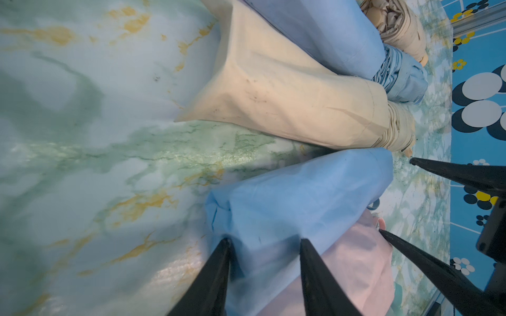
### Which side would I find the light blue sleeve at (308, 200) on relative to my fingers, left or right?
right

### Determine if the end effector, advanced 5cm along its pointing direction, would still be short of the light blue sleeve at (308, 200). True or false?
false

